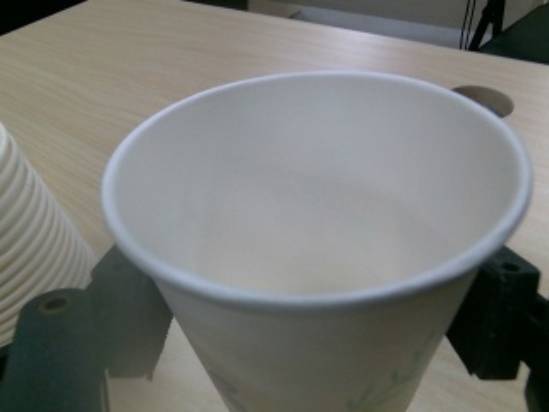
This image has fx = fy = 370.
1. Where along the depth axis is point (431, 196), counting from the camera, in cm?
8.5 centimeters from the camera.
2. Of the upright paper cup at (314, 241) and point (440, 359), which lies nearer to the camera?
Pretty sure it's the upright paper cup at (314, 241).
3. point (488, 304) or point (21, 129) nearer to camera
Point (488, 304) is the nearer one.
